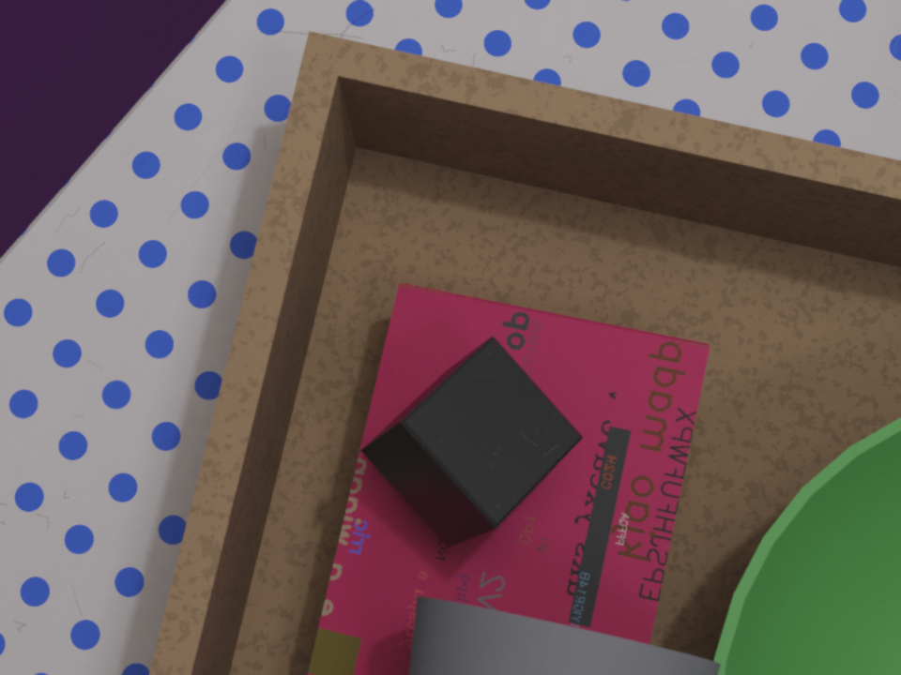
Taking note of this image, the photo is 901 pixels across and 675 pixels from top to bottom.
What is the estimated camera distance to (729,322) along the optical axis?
41.4 centimetres

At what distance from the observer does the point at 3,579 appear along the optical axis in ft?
1.333

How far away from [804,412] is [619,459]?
8.3 centimetres

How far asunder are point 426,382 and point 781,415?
0.119 m

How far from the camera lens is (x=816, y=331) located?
0.414m

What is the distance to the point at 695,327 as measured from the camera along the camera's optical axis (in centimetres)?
41.4

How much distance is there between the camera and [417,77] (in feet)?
1.146

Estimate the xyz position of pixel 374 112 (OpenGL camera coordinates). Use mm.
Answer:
(-22, 66, -376)

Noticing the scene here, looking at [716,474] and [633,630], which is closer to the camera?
[633,630]

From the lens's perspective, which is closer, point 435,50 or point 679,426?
point 679,426

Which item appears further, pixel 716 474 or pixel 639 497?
pixel 716 474

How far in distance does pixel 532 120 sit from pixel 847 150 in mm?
85

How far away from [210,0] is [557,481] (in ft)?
3.528

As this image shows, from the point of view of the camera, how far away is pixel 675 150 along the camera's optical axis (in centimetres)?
34.7

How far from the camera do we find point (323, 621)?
0.365 meters

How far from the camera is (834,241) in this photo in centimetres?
40.3

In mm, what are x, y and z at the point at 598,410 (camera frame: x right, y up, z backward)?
(42, -20, -363)

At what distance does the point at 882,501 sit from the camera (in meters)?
0.362

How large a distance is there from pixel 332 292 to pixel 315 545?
0.080 meters

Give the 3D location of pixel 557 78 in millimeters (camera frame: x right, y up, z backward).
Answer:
(36, 86, -427)

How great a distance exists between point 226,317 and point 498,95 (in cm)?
12.4
